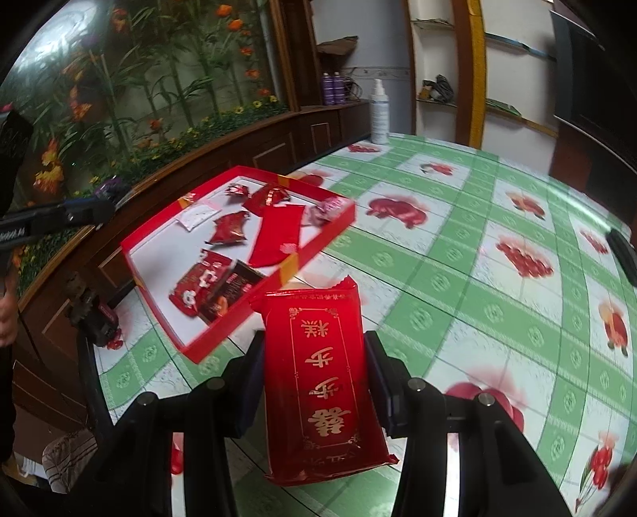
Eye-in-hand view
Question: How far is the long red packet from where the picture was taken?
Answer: 9.8 cm.

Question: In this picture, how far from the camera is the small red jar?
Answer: Not in this picture.

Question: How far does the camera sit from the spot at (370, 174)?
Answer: 42.0 cm.

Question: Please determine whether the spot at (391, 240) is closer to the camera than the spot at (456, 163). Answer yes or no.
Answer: Yes.

